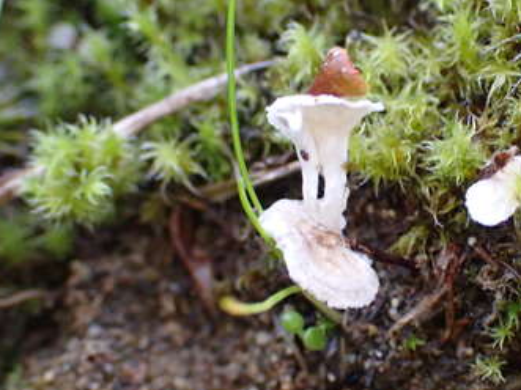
Sanity check: how long is the white mushroom at x=329, y=162 really? Answer: It's about 2.5 cm long.
